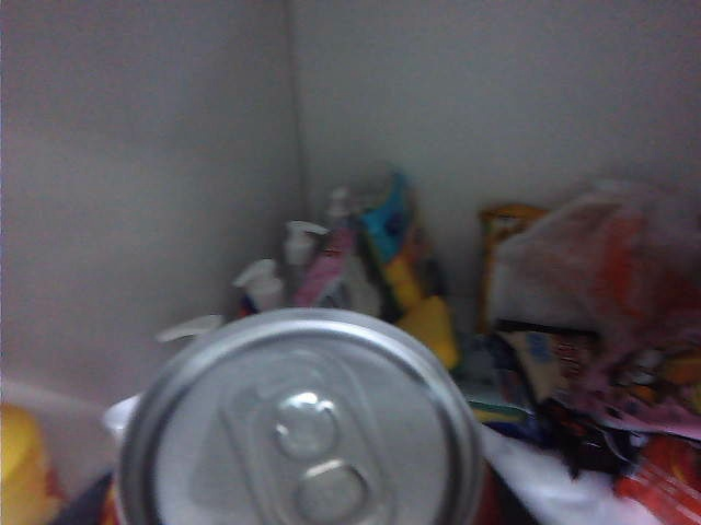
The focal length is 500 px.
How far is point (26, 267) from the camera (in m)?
0.260
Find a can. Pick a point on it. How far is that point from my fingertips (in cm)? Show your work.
Where the fingertips would meet: pixel (310, 454), depth ≈ 9.6 cm
Can: pixel (298, 416), depth ≈ 8.4 cm
Ahead = object depth − fingertip depth = 8.4 − 9.6 = -1.2 cm
Right of the fingertips ≈ -0.1 cm
Down from the fingertips ≈ -1.1 cm
Distance = √(ahead² + right² + down²) = √((-1.2)² + (-0.1)² + (-1.1)²) = 1.6 cm
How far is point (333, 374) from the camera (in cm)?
8.8
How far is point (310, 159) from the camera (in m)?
0.650
